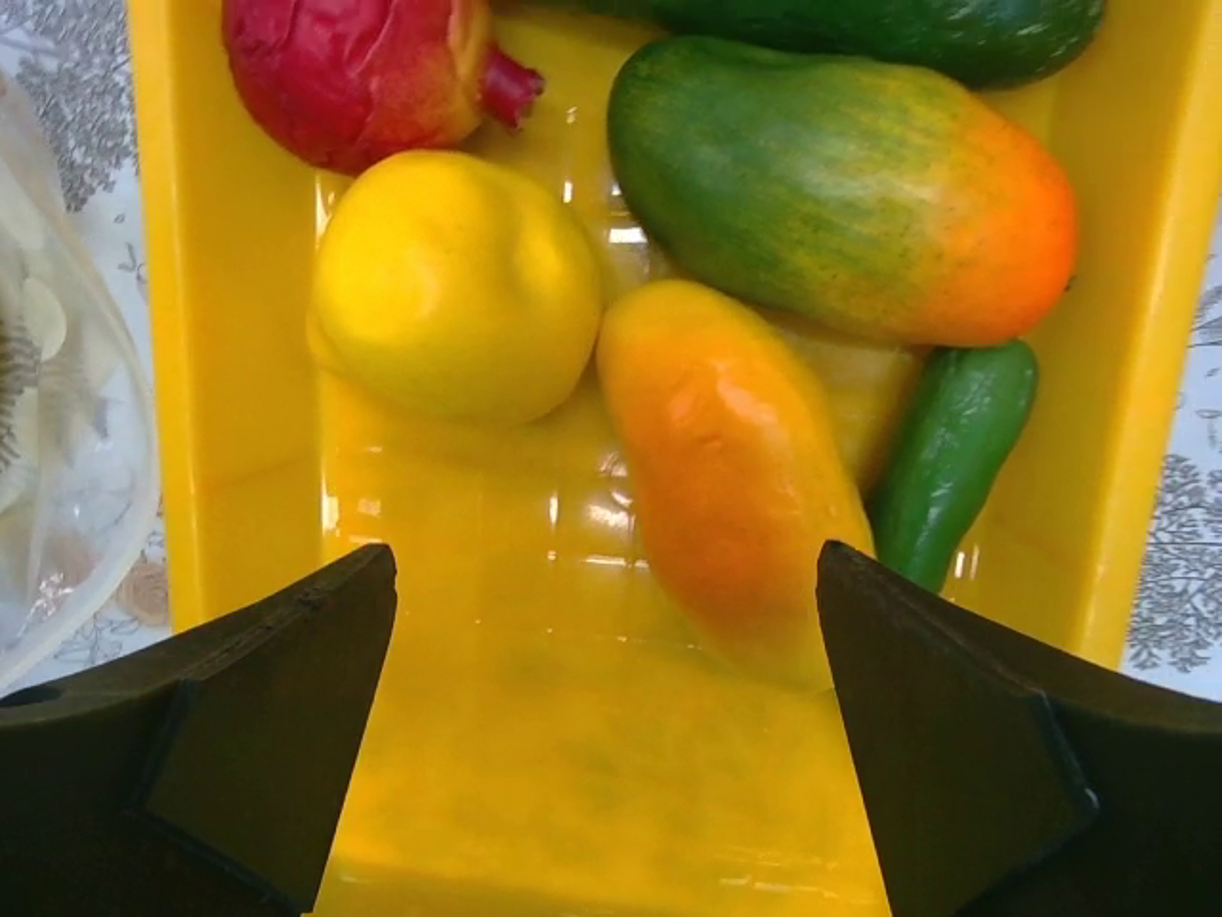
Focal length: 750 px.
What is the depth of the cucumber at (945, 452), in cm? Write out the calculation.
True size ≈ 2.7 cm
Opposite edges: (898, 432), (996, 474)
Apparent size = √((996 − 898)² + (474 − 432)²) = 107 px
Distance = focal length × true size ÷ apparent size = 750 × 2.7 ÷ 107 = 18.9 cm
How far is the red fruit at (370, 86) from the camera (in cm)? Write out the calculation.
True size ≈ 7.4 cm
Opposite edges: (237, 86), (541, 86)
Apparent size = 541 − 237 = 304 px
Distance = focal length × true size ÷ apparent size = 750 × 7.4 ÷ 304 = 18.3 cm
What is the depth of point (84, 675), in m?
0.08
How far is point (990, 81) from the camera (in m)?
0.18
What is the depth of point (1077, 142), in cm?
18.7
